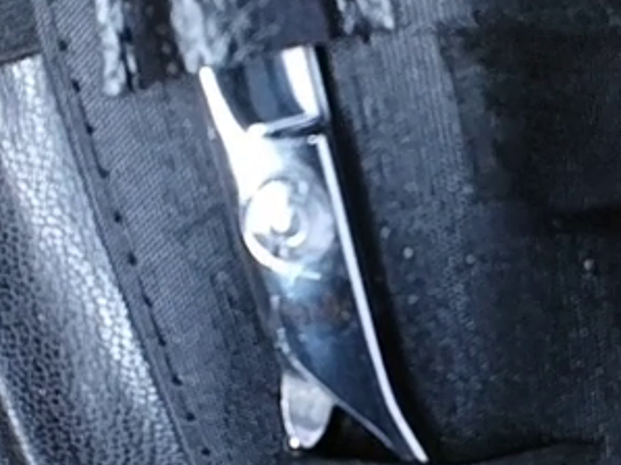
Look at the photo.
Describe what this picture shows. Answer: A close-up of a shiny silver metal object with a round pivot-like detail, lying against dark fabric with a strip of textured, leather-like material at the left.
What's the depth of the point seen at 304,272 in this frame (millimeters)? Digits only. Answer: 74
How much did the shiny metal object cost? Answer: Can't tell from the photo.
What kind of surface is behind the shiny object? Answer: It is a dark woven fabric with a line of stitching.
